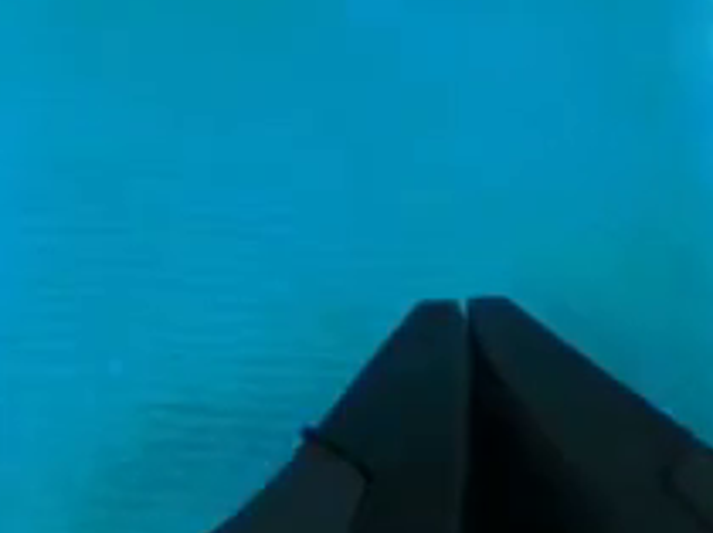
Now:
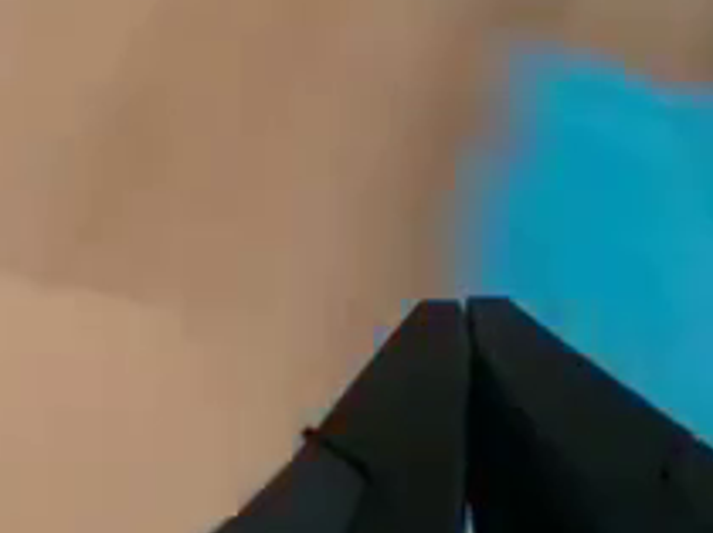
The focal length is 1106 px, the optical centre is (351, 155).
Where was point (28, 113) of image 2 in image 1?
out of view
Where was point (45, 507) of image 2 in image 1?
out of view
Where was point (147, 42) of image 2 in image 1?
out of view
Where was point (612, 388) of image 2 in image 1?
on the gripper
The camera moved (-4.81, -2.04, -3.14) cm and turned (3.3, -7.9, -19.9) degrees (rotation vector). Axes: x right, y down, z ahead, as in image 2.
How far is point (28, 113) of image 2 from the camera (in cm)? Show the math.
Same point in image 1: out of view, so can't triangulate
Estimated depth ~ 20.8 cm
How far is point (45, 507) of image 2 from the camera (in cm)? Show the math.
Same point in image 1: out of view, so can't triangulate
Estimated depth ~ 16.6 cm
